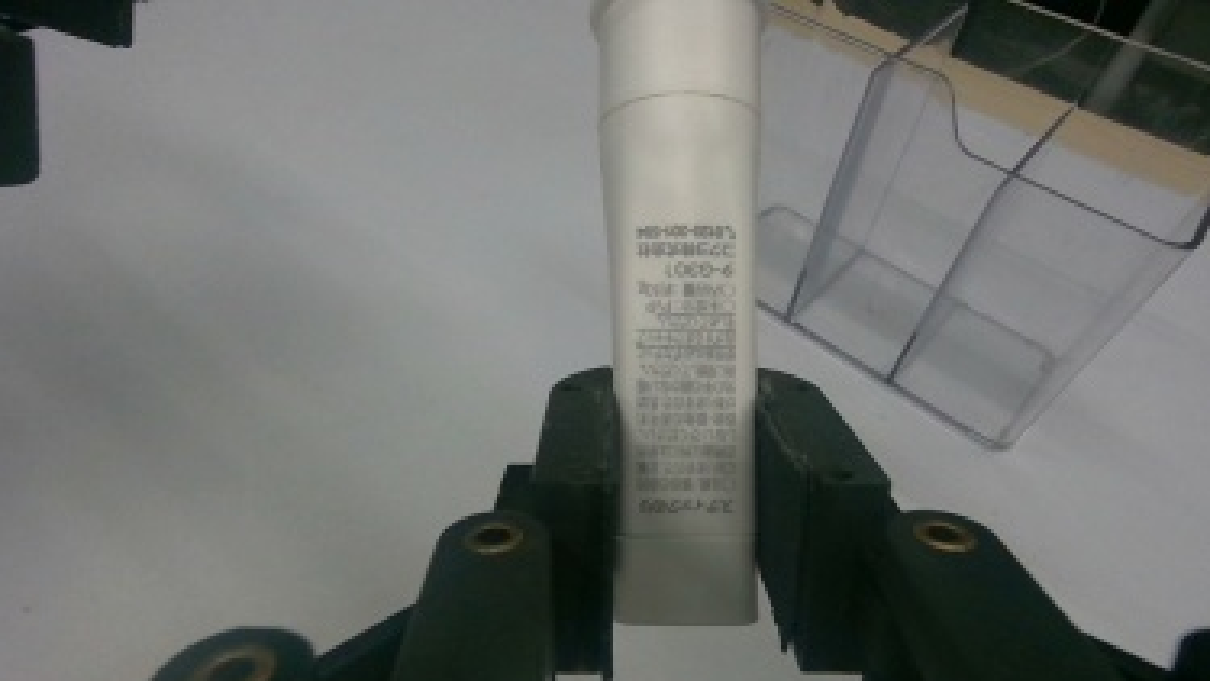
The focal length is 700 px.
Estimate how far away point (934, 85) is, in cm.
17.2
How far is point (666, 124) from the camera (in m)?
0.080
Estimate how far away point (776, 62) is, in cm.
20.0
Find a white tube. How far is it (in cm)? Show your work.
Position in the image: (679, 292)
Opposite edges: (614, 313), (753, 313)
Size in pixels = 753 − 614 = 139 px
True size ≈ 1.6 cm
Depth = focal length × true size / size in pixels = 700 × 1.6 / 139 = 8.1 cm
